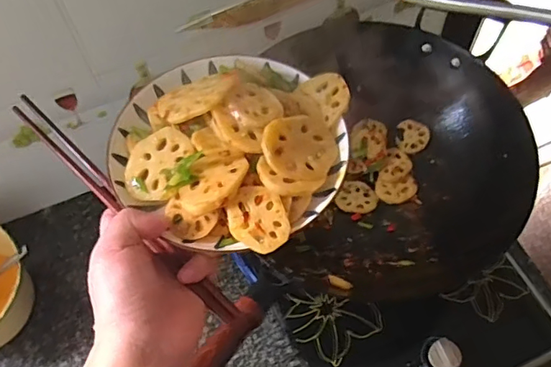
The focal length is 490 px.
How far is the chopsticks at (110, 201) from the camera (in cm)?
37.2
